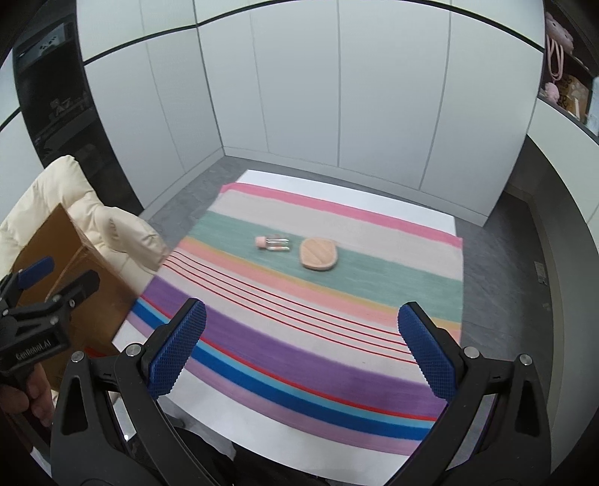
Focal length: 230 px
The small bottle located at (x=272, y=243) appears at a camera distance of 16.1 inches.
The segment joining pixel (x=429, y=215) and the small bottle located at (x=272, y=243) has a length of 13.5 inches.
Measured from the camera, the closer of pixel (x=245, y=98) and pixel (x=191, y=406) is pixel (x=191, y=406).
